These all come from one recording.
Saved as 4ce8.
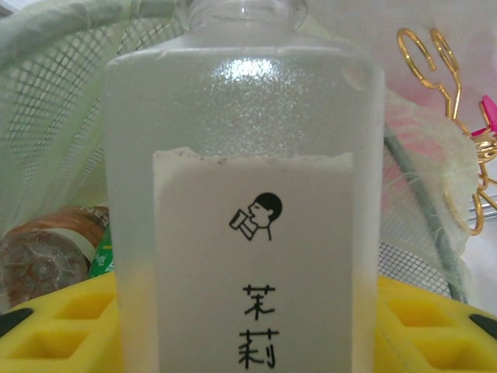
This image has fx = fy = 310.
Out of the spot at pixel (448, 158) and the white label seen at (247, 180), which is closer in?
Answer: The white label seen at (247, 180).
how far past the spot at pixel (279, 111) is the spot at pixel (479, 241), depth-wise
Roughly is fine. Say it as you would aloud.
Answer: Fifty-two centimetres.
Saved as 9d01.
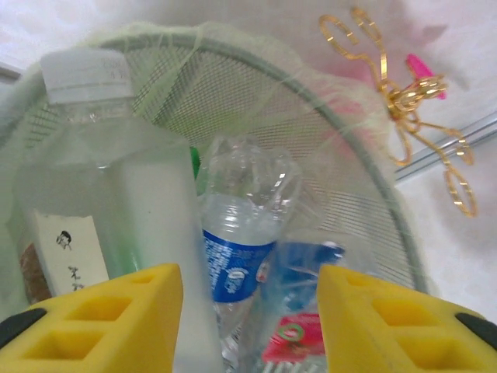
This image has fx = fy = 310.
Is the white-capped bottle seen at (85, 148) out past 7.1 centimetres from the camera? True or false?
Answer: True.
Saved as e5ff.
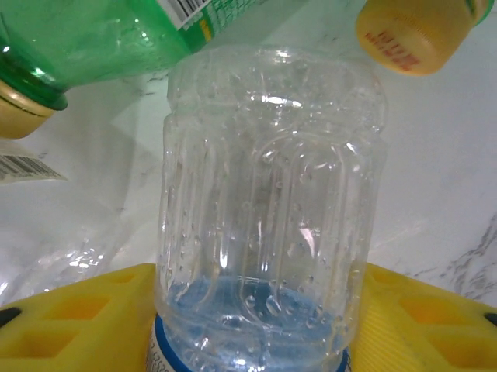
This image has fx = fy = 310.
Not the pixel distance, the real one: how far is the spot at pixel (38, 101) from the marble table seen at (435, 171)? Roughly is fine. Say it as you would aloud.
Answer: Fourteen centimetres.
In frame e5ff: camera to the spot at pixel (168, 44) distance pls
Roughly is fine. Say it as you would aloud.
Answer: Eight centimetres.
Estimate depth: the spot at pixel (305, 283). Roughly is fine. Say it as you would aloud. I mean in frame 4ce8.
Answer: Five centimetres.
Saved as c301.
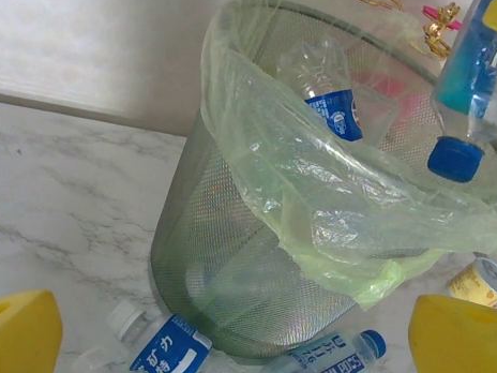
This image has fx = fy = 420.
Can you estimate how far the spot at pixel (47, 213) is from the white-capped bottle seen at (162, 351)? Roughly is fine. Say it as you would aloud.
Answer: Twenty-two centimetres.
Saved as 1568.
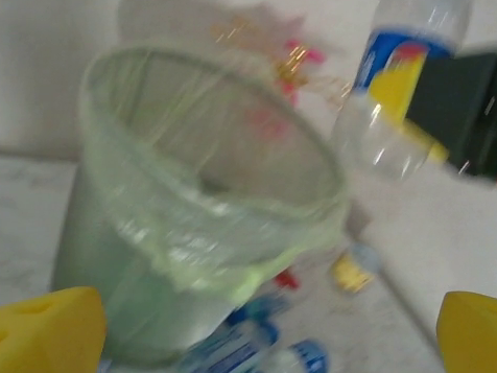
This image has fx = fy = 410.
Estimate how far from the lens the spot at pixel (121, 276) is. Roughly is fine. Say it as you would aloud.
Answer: Thirty-seven centimetres.
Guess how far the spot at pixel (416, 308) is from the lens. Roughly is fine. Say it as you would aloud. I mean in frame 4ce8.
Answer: Seven centimetres.
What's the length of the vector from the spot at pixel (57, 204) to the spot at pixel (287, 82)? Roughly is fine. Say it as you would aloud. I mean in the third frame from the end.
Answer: Ten centimetres.
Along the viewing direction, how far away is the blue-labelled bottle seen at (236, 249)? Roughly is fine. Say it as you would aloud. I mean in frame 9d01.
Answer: Sixteen centimetres.
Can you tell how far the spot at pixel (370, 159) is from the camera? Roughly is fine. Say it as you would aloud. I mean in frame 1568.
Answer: Twenty-six centimetres.
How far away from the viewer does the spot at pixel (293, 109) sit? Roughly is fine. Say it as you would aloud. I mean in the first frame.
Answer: Six centimetres.
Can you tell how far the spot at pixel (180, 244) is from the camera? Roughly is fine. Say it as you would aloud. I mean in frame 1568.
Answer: Twenty-nine centimetres.
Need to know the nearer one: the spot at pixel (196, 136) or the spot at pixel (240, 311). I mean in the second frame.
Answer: The spot at pixel (240, 311).
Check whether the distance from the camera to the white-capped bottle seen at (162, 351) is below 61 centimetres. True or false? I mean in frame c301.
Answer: True.
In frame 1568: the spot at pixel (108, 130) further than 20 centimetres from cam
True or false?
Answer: True.
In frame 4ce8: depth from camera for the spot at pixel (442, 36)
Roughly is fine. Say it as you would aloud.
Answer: Thirty-one centimetres.
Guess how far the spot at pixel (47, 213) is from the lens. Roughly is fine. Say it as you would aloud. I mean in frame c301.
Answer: Forty-six centimetres.
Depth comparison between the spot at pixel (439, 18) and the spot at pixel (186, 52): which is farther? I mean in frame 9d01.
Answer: The spot at pixel (439, 18).
